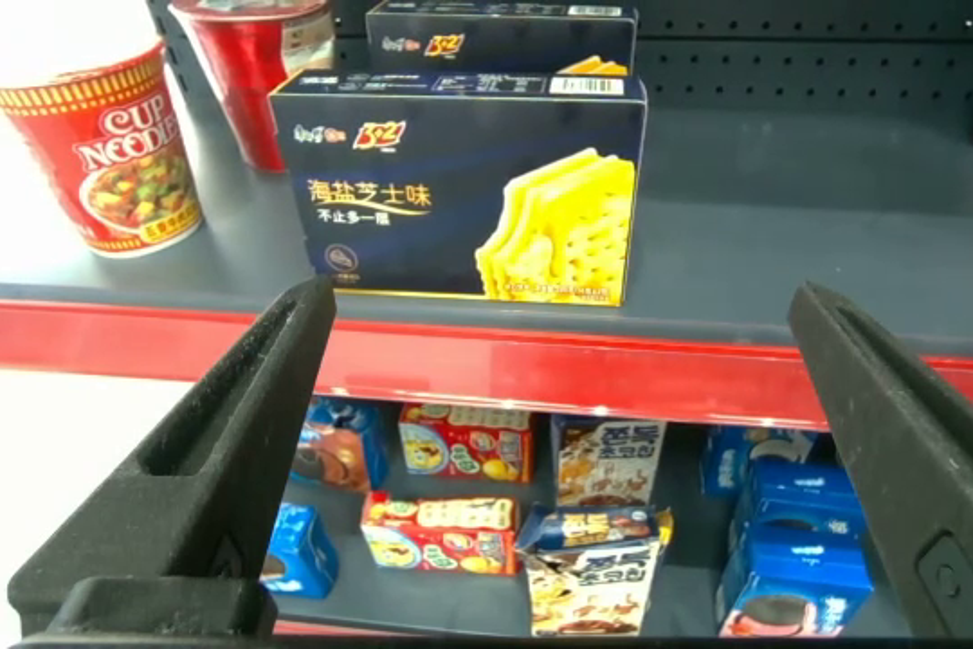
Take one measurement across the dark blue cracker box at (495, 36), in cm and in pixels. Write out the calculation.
Actual size ≈ 16.9 cm
Edge pixels: (368, 35), (634, 39)
Size in the image = sqrt((634 - 368)^2 + (39 - 35)^2) = 266 px
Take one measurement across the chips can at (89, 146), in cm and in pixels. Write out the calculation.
Actual size ≈ 10.9 cm
Edge pixels: (72, 74), (117, 256)
Size in the image = sqrt((117 - 72)^2 + (256 - 74)^2) = 187 px
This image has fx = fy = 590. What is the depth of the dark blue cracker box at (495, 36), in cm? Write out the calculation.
Depth = focal length * actual size / size in the image = 590 * 16.9 / 266 = 37.5 cm
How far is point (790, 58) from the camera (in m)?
0.509
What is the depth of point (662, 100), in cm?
54.5
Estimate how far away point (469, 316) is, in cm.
32.2
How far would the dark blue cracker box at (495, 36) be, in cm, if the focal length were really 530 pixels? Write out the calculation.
Depth = focal length * actual size / size in the image = 530 * 16.9 / 266 = 33.7 cm
